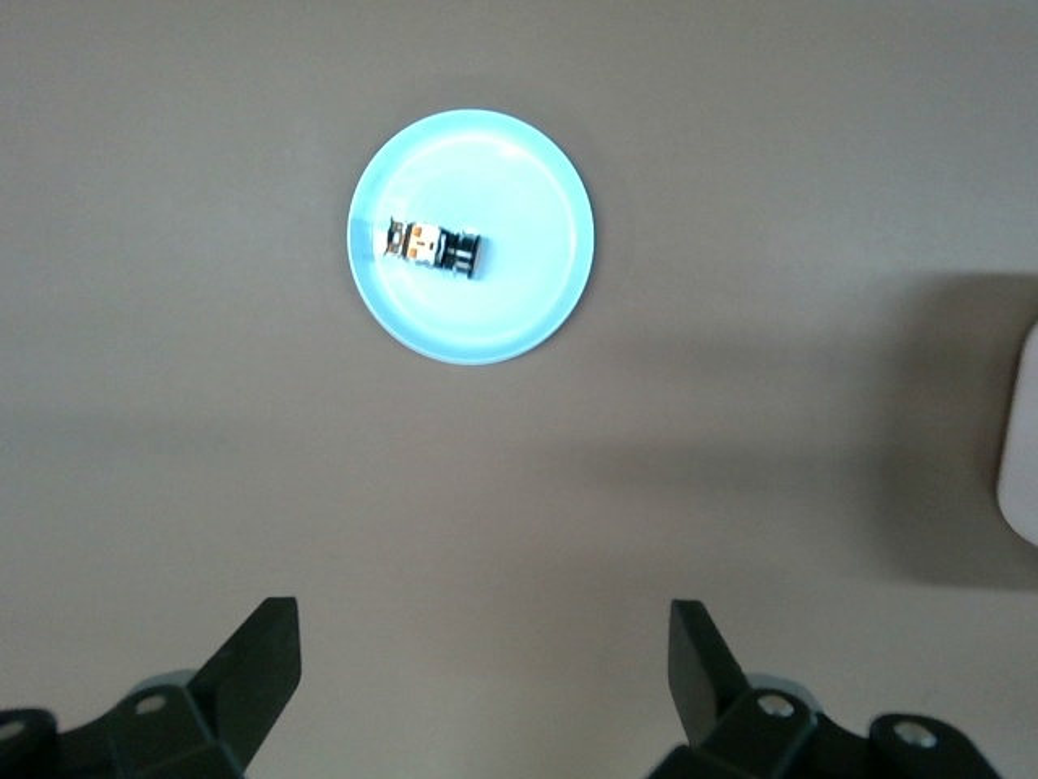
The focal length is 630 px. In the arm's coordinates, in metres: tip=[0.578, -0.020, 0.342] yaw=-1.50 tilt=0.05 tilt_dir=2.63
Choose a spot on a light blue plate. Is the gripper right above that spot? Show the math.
Light blue plate: pixel (497, 309)
Where the gripper would land: (524, 416)
Offset right in the picture ~ -0.019 m
Offset up in the picture ~ 0.087 m
Picture right, in the arm's axes = (cos(yaw), sin(yaw)) = (cos(-1.50), sin(-1.50)) = (0.071, -0.997)
Picture up, in the arm's axes = (-sin(yaw), cos(yaw)) = (0.997, 0.071)
Move = offset right * picture right + offset up * picture up = -0.019 * (0.071, -0.997) + 0.087 * (0.997, 0.071) = (0.085, 0.025) m
Target = tip + move = (0.578, -0.020) + (0.085, 0.025) = (0.663, 0.005) m
Length of the move = sqrt(0.085**2 + 0.025**2) = 0.089 m
Lined up (within 0.02 m)? 0.089 >= 0.02, so no
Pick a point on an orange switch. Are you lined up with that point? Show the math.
Orange switch: pixel (428, 249)
Where the gripper would land: (524, 416)
Offset right in the picture ~ -0.064 m
Offset up in the picture ~ 0.130 m
Picture right, in the arm's axes = (cos(yaw), sin(yaw)) = (cos(-1.50), sin(-1.50)) = (0.071, -0.997)
Picture up, in the arm's axes = (-sin(yaw), cos(yaw)) = (0.997, 0.071)
Move = offset right * picture right + offset up * picture up = -0.064 * (0.071, -0.997) + 0.130 * (0.997, 0.071) = (0.125, 0.073) m
Target = tip + move = (0.578, -0.020) + (0.125, 0.073) = (0.703, 0.053) m
Length of the move = sqrt(0.125**2 + 0.073**2) = 0.145 m
Lined up (within 0.02 m)? 0.145 >= 0.02, so no
